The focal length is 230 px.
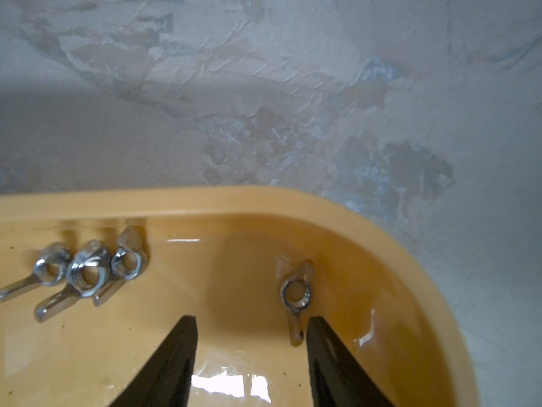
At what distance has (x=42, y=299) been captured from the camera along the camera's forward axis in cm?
10.7

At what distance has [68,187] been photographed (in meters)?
0.11

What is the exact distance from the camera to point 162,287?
0.368ft

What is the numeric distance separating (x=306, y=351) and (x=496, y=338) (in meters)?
0.10

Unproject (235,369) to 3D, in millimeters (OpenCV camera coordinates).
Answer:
(-19, 78, 115)

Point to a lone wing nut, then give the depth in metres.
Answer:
(297,292), 0.116 metres

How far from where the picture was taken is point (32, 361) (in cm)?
10.6

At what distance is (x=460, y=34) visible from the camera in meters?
0.13

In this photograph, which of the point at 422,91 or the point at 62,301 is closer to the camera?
the point at 62,301

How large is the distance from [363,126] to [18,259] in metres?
0.19

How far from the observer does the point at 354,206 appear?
0.12 m

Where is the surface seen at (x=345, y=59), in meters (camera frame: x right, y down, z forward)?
(0.039, -0.071, 0.124)

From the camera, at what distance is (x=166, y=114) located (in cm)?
11.5

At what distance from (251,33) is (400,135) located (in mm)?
93

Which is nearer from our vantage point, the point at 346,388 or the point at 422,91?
the point at 346,388

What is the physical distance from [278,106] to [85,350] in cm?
15.3

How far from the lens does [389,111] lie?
0.13 meters

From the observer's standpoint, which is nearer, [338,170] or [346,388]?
[346,388]
